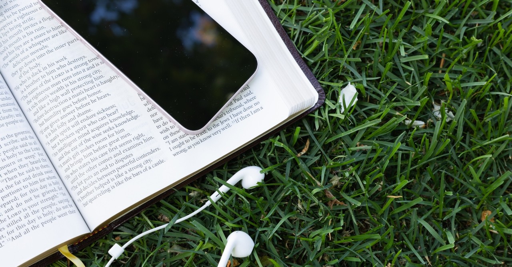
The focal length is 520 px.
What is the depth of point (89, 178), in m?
0.277
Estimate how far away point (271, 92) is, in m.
0.291
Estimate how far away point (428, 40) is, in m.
0.314
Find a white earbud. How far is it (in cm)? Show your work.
Position in the image: (246, 178)
Edges: (207, 202), (261, 169)
Span in the image = √((261 − 207)² + (202 − 169)²) = 63 px
Real span ≈ 3.5 cm
Depth = focal length × real span / span in the image = 520 × 3.5 / 63 = 28.9 cm
